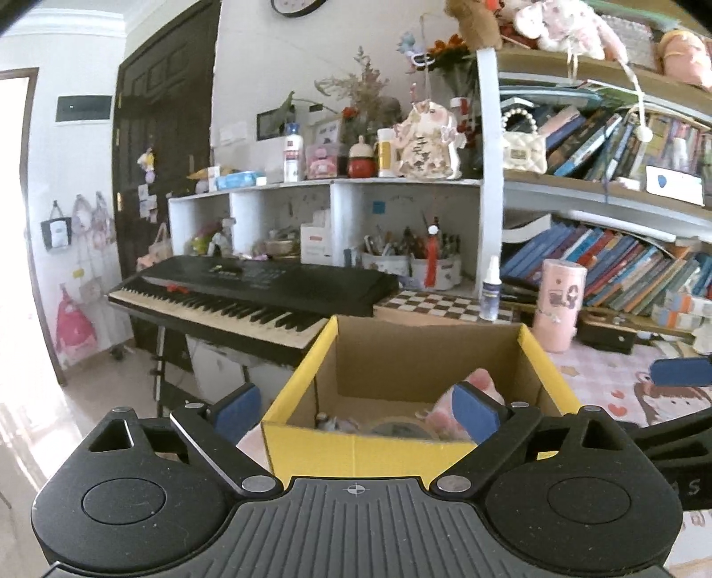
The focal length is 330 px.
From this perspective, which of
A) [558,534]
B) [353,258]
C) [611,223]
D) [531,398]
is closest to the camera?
[558,534]

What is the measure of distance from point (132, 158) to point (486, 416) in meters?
2.279

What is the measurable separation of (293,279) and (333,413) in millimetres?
472

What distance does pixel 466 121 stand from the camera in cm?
65.3

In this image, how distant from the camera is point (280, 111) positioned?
0.989 meters

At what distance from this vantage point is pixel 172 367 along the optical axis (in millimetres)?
1829

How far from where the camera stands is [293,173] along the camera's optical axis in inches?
34.93

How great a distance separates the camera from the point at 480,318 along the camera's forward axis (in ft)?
1.877

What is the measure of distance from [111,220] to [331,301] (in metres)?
2.046

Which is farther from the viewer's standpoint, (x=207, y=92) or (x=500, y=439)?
(x=207, y=92)

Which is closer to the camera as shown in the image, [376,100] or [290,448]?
[290,448]

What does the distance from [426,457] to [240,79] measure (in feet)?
4.910

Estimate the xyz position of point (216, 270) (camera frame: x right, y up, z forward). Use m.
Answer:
(-0.420, 0.109, 0.922)

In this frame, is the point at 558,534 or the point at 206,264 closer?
the point at 558,534

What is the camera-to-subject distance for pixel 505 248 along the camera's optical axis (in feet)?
2.380

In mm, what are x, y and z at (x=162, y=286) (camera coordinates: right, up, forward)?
(-594, 60, 885)

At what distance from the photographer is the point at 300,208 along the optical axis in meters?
1.153

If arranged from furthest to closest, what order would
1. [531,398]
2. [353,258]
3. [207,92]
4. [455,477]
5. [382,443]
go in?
1. [207,92]
2. [353,258]
3. [531,398]
4. [382,443]
5. [455,477]

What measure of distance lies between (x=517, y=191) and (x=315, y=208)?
66.7 cm

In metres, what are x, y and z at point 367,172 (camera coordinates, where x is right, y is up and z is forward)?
(0.023, 0.328, 0.771)

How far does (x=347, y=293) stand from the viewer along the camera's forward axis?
2.341ft

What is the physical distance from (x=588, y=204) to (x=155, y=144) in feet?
6.526

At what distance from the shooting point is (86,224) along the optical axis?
159.4cm
